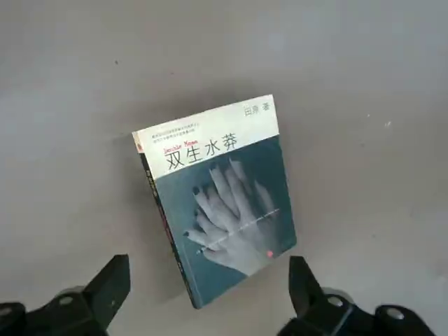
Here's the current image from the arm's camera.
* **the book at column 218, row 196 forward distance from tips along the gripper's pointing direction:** 16cm.
